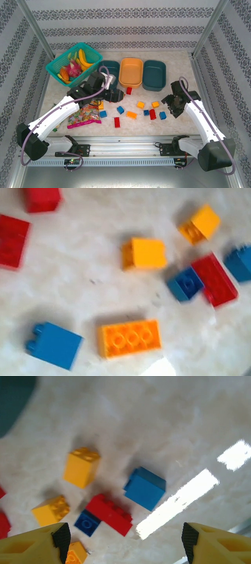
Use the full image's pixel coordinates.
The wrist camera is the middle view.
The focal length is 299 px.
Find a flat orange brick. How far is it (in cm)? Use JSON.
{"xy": [129, 337], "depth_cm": 30.8}
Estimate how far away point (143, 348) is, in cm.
31.1
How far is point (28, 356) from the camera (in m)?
0.283
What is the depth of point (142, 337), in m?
0.313
